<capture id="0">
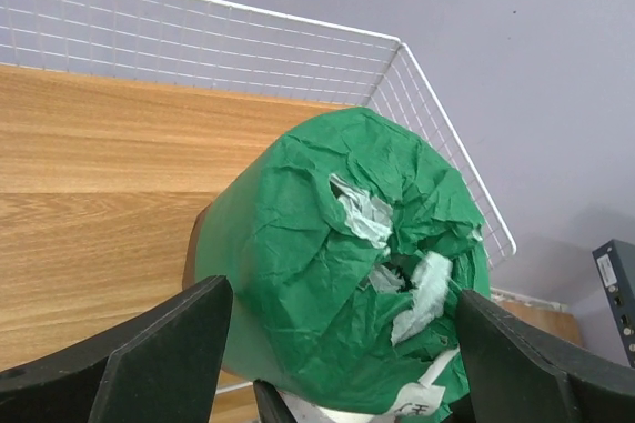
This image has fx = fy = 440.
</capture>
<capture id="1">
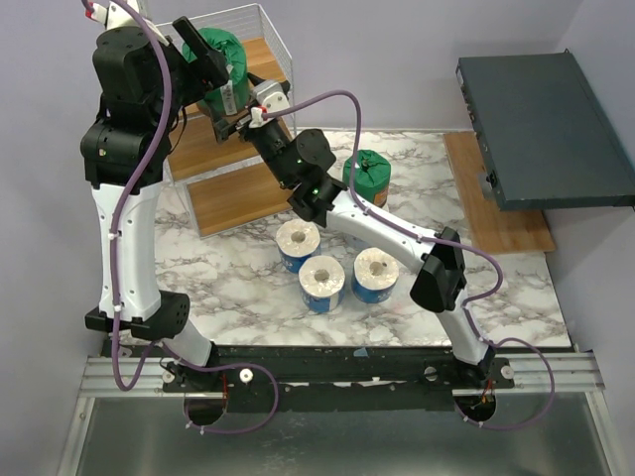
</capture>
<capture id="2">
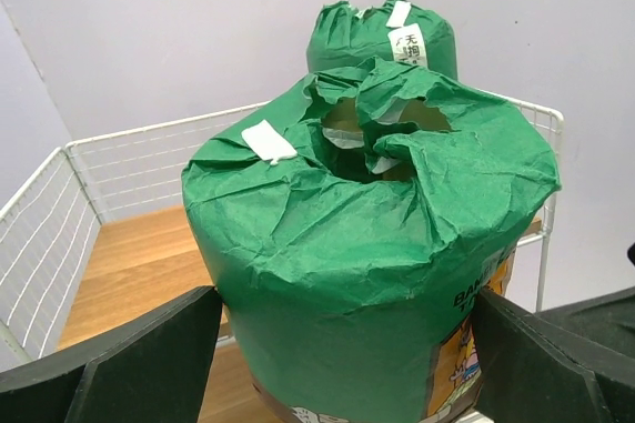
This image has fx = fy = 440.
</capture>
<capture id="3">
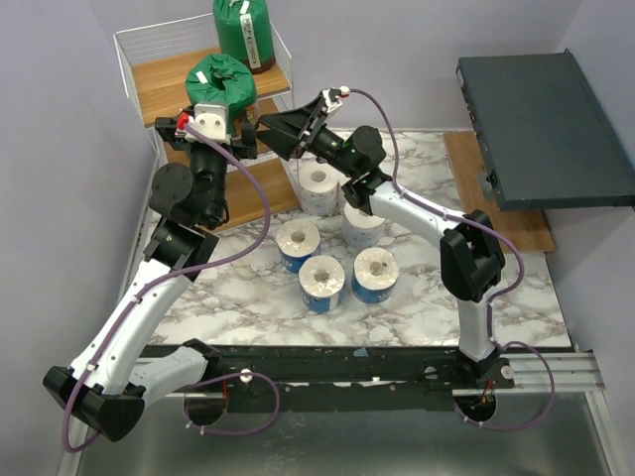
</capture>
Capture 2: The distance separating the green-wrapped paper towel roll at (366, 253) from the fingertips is two inches.
